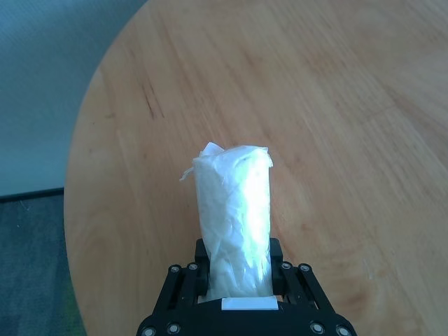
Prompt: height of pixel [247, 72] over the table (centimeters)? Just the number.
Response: 0.0

